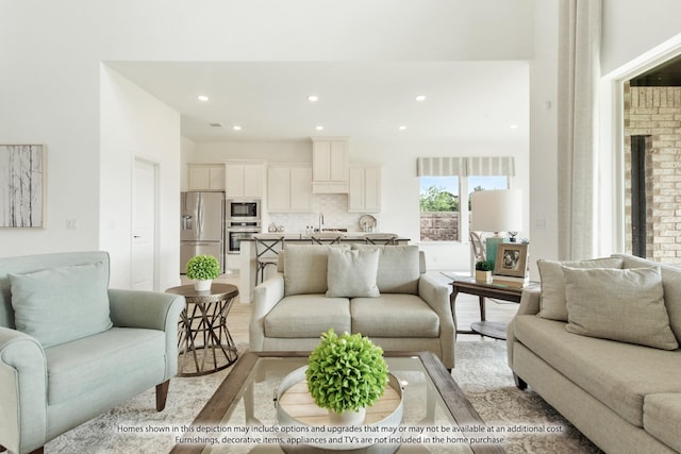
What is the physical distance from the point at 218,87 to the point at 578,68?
12.7ft

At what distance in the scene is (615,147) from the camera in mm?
2828

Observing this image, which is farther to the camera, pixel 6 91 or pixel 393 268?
pixel 6 91

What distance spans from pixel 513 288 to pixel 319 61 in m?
2.93

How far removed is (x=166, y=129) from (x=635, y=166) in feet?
18.0

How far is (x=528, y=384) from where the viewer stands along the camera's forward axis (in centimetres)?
202

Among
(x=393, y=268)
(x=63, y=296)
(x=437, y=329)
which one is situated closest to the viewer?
(x=63, y=296)

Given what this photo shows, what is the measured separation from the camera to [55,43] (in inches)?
141

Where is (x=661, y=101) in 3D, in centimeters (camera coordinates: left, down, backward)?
(-241, -94, -254)

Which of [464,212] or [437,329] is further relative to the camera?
[464,212]

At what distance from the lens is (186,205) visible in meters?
6.59

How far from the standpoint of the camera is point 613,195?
283 centimetres

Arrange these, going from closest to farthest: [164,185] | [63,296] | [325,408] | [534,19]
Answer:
[325,408] → [63,296] → [534,19] → [164,185]

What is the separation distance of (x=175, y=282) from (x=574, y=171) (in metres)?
5.20

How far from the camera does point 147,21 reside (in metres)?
3.61

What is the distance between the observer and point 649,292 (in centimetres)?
170

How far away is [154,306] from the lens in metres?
1.98

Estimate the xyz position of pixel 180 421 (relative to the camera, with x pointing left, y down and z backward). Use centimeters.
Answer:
(88, 107, -185)

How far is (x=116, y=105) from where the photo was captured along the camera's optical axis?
12.7ft

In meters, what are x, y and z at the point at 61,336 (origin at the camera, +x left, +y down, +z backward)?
(1.43, 0.56, -1.73)

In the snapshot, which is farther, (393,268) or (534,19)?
(534,19)

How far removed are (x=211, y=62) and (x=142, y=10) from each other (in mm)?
913

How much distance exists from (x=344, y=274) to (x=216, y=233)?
466 centimetres
